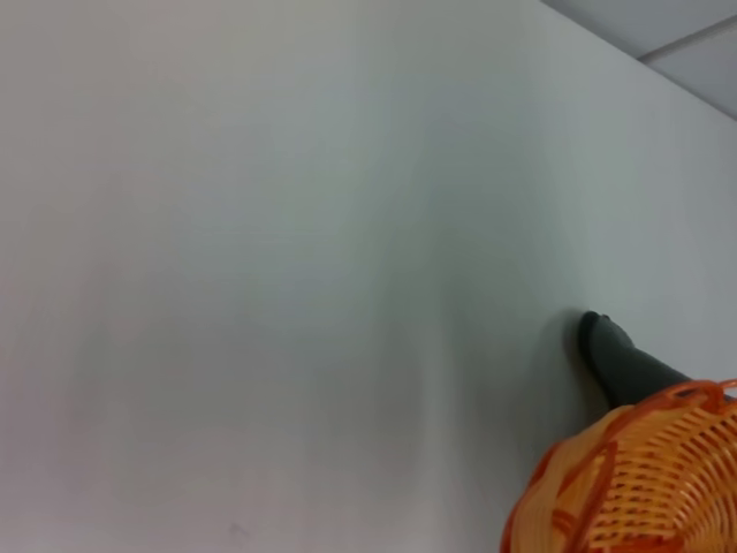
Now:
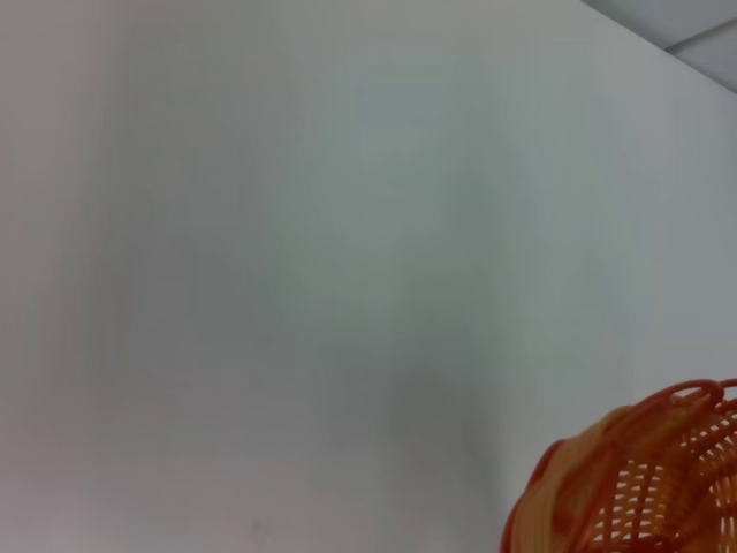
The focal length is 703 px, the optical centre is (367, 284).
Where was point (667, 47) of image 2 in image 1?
[639, 57]
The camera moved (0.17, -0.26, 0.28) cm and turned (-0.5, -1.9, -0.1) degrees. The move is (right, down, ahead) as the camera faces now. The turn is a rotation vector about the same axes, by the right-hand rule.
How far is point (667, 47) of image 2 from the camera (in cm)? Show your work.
In image 1: (639, 57)
Lens distortion: small
Without the rotation = (639, 57) rotated by (0.5, 1.9, 0.1) degrees = (667, 48)
Shift in y = 48 − 47 = 1 px, too small to triangulate
Depth ≈ 44.2 cm
